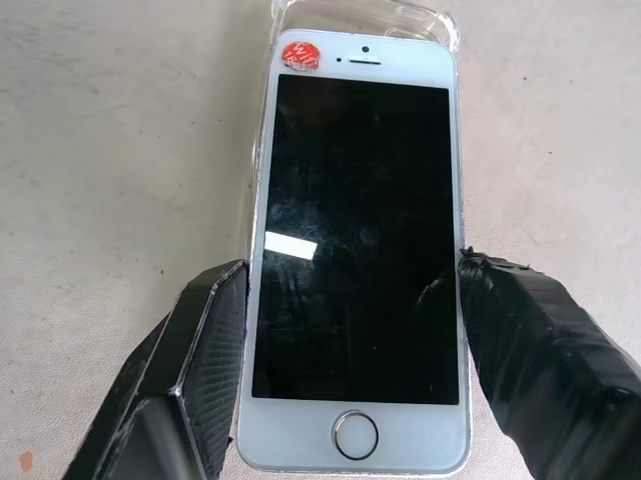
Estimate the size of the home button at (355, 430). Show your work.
Actual span ≈ 1.1 cm
Edges: (355, 411), (355, 460)
Span in the image = 460 - 411 = 49 px
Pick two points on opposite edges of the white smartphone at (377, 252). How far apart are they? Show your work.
Actual span ≈ 5.3 cm
Edges: (252, 249), (458, 254)
Span in the image = √((458 - 252)² + (254 - 249)²) = 206 px
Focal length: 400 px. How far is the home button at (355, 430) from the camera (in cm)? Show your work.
Distance = focal length · actual span / span in the image = 400 · 1.1 / 49 = 9.0 cm
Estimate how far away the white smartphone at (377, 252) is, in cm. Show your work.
Distance = focal length · actual span / span in the image = 400 · 5.3 / 206 = 10.3 cm
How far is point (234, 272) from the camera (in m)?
0.091
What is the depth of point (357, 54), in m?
0.115
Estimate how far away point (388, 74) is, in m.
0.115
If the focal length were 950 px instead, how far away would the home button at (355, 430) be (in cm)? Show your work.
Distance = focal length · actual span / span in the image = 950 · 1.1 / 49 = 21.3 cm
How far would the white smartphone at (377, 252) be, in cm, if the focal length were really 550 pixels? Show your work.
Distance = focal length · actual span / span in the image = 550 · 5.3 / 206 = 14.2 cm
